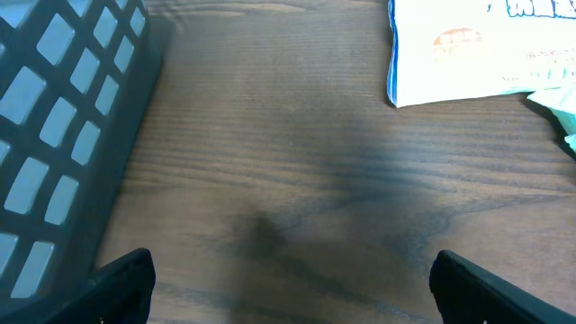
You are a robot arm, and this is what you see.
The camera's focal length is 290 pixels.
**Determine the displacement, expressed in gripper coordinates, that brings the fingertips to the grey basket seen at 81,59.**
Left by 116 mm, then up by 53 mm, then forward by 100 mm

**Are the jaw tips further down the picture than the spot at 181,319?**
No

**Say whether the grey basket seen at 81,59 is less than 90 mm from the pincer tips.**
No

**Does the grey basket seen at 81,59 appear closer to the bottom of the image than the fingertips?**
No

